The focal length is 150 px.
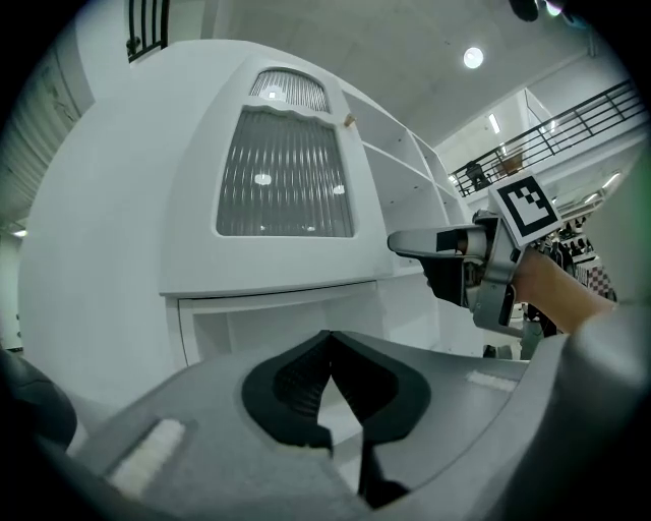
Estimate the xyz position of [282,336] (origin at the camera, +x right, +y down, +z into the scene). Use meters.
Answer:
(-0.112, 0.199, 0.359)

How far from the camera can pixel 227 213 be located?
14.9 centimetres

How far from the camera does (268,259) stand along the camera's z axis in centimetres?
15.4

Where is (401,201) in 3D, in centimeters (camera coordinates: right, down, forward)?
(31.9, -24.1, 59.5)

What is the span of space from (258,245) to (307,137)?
206mm

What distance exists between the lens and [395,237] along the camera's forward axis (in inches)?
6.85

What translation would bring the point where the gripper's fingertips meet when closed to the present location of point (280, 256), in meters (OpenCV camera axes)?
(-0.057, -0.055, 0.050)

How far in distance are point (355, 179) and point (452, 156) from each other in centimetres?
546.8

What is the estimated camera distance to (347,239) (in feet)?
0.663

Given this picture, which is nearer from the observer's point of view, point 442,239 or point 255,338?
point 442,239

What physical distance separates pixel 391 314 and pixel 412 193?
490mm

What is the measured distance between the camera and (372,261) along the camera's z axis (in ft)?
0.701

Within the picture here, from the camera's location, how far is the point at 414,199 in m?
0.544

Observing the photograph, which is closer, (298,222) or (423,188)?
(298,222)

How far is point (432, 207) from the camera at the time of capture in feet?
1.589

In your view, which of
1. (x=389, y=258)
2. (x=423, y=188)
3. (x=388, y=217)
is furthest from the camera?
(x=388, y=217)

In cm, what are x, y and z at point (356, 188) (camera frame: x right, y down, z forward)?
(4.8, -11.1, 22.9)

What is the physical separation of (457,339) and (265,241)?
1026 mm

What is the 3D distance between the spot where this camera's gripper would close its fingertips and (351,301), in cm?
20.3

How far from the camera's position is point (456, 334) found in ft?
2.109

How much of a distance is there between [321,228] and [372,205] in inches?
4.01

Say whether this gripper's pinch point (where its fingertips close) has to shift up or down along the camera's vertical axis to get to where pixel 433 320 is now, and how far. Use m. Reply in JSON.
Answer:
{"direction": "down", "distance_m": 0.277}

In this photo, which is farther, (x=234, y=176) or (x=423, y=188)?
(x=423, y=188)

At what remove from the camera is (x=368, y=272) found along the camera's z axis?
8.16 inches

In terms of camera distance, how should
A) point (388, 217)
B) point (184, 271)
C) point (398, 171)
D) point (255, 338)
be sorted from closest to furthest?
point (184, 271) → point (255, 338) → point (398, 171) → point (388, 217)

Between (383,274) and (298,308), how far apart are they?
257 mm

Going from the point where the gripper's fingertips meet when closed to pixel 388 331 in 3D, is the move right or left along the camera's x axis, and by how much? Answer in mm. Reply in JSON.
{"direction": "right", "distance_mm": 96}
